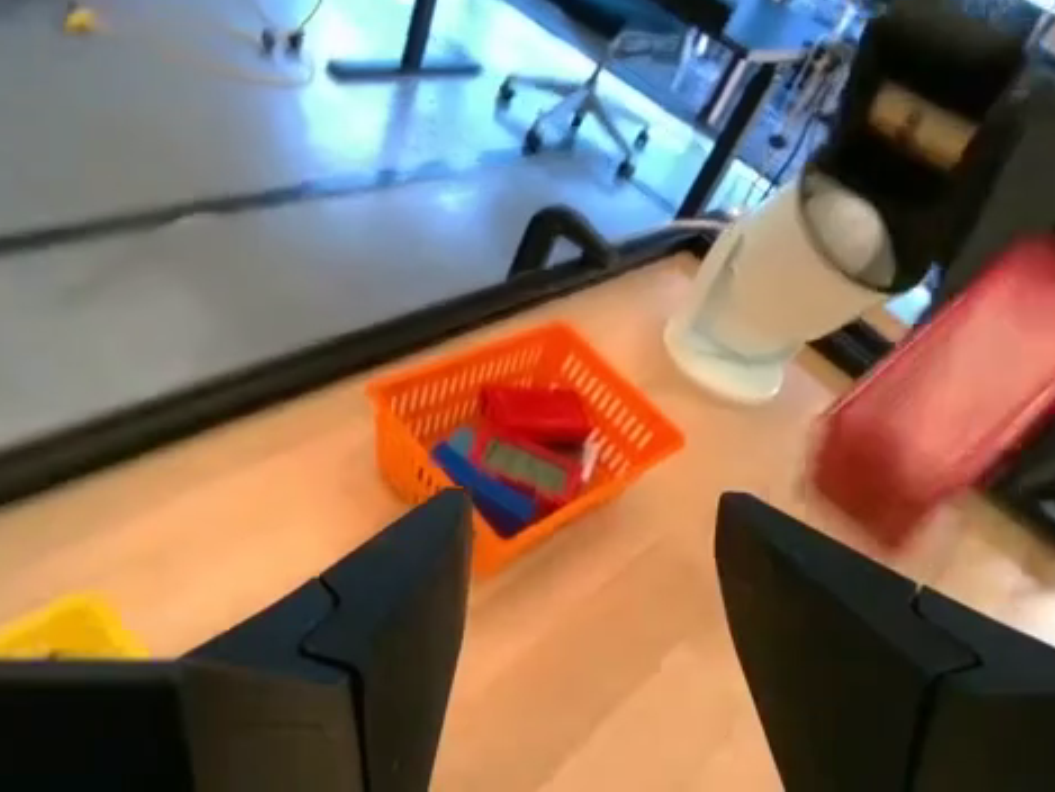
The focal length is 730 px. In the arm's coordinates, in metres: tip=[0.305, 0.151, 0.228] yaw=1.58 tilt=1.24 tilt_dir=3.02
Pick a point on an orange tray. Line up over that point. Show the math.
Orange tray: at (520, 433)
Going straight down, the gripper lands: below the picture
Offset right in the picture ≈ 0.060 m
Offset up in the picture ≈ 0.234 m
Picture right, in the arm's axes = (cos(yaw), sin(yaw)) = (cos(1.58), sin(1.58)) = (-0.009, 1.000)
Picture up, in the arm's axes = (-sin(yaw), cos(yaw)) = (-1.000, -0.009)
Move = offset right * picture right + offset up * picture up = 0.060 * (-0.009, 1.000) + 0.234 * (-1.000, -0.009) = (-0.235, 0.058) m
Target = tip + move = (0.305, 0.151) + (-0.235, 0.058) = (0.070, 0.209) m
Length of the move = sqrt((-0.235)^2 + 0.058^2) = 0.242 m
Already lined up (within 0.02 m)? 0.242 >= 0.02, so no
